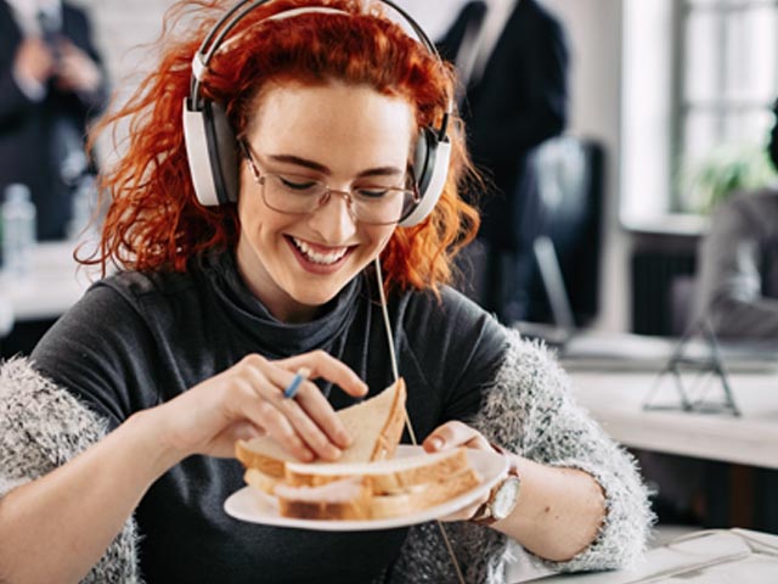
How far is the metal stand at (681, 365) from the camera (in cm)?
210.9
